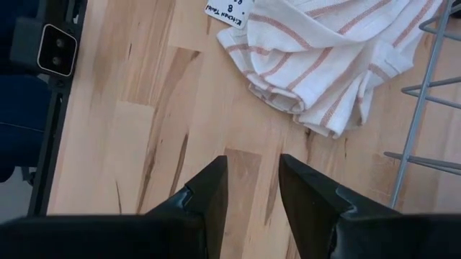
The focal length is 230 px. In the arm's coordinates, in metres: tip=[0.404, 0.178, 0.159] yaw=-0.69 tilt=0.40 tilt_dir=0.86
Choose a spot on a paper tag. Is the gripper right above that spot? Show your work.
Paper tag: pixel (235, 14)
Going straight down, the gripper lands at: (238, 150)
Offset right in the image ≈ -0.004 m
Offset up in the image ≈ 0.155 m
Image right, in the arm's axes = (cos(yaw), sin(yaw)) = (cos(-0.69), sin(-0.69)) = (0.771, -0.637)
Image up, in the arm's axes = (-sin(yaw), cos(yaw)) = (0.637, 0.771)
Move = offset right * image right + offset up * image up = -0.004 * (0.771, -0.637) + 0.155 * (0.637, 0.771) = (0.096, 0.122) m
Goal = tip + move = (0.404, 0.178) + (0.096, 0.122) = (0.500, 0.300) m
Length of the move = sqrt(0.096^2 + 0.122^2) = 0.155 m
Lined up (within 0.02 m)? 0.155 >= 0.02, so no
